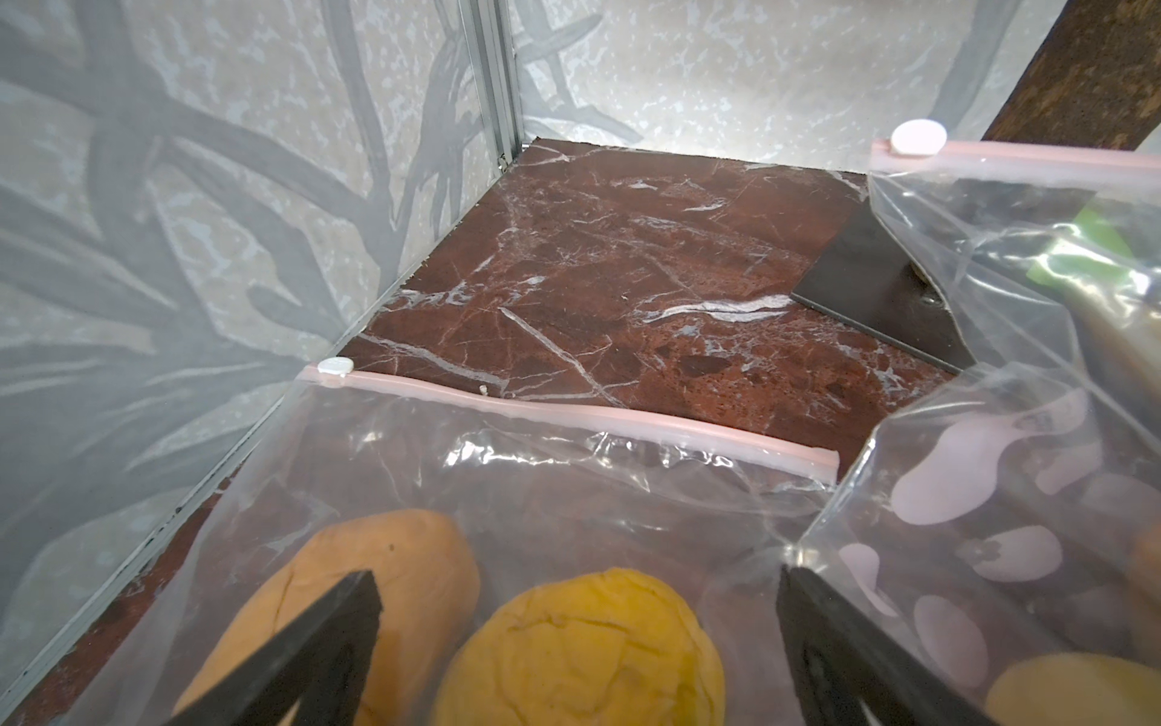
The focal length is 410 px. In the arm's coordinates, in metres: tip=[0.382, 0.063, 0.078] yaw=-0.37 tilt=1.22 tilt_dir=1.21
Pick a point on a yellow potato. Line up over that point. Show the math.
Yellow potato: at (584, 648)
Going straight down, the gripper lands at: (582, 615)
Gap right in the picture ≈ 0.001 m
Gap up in the picture ≈ -0.007 m
Picture right, in the arm's axes = (cos(yaw), sin(yaw)) = (cos(-0.37), sin(-0.37)) = (0.932, -0.362)
Picture up, in the arm's axes = (-sin(yaw), cos(yaw)) = (0.362, 0.932)
Move = gap right * picture right + gap up * picture up = 0.001 * (0.932, -0.362) + (-0.007) * (0.362, 0.932) = (-0.002, -0.007) m
Target = tip + move = (0.382, 0.063) + (-0.002, -0.007) = (0.380, 0.056) m
Distance to move = sqrt((-0.002)^2 + (-0.007)^2) = 0.007 m
Lined up before moving (within 0.02 m)? 0.007 < 0.02, so yes
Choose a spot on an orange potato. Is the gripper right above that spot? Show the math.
Orange potato: at (389, 566)
Going straight down, the gripper lands at: (582, 615)
Gap right in the picture ≈ -0.055 m
Gap up in the picture ≈ 0.012 m
Picture right, in the arm's axes = (cos(yaw), sin(yaw)) = (cos(-0.37), sin(-0.37)) = (0.932, -0.362)
Picture up, in the arm's axes = (-sin(yaw), cos(yaw)) = (0.362, 0.932)
Move = gap right * picture right + gap up * picture up = -0.055 * (0.932, -0.362) + 0.012 * (0.362, 0.932) = (-0.047, 0.031) m
Target = tip + move = (0.382, 0.063) + (-0.047, 0.031) = (0.335, 0.094) m
Distance to move = sqrt((-0.047)^2 + 0.031^2) = 0.056 m
Lined up (within 0.02 m)? 0.056 >= 0.02, so no
